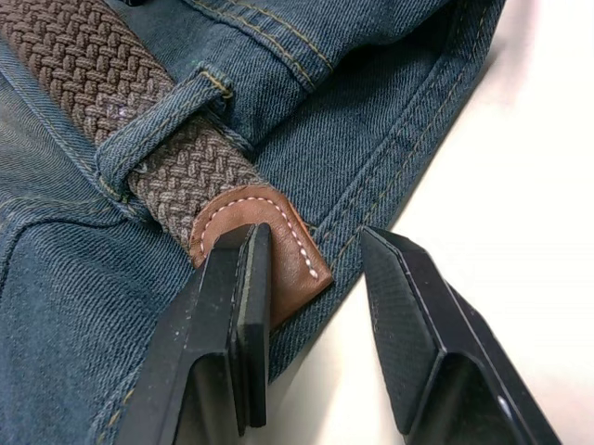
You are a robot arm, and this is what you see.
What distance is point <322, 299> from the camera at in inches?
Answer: 4.0
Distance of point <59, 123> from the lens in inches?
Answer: 4.5
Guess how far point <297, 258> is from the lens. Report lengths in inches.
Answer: 3.8
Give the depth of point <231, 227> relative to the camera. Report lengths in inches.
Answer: 3.7
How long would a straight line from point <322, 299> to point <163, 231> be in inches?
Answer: 2.0
